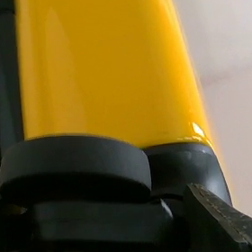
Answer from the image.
### Can you estimate how long the black corner wheel at column 75, row 167 is (m)?
0.051 metres

### Let me know the depth of the yellow shell at column 86, row 50. Give it in m.
0.227 metres

### Set the gripper width for the black corner wheel at column 75, row 167: how wide is it (m)?
0.022 metres

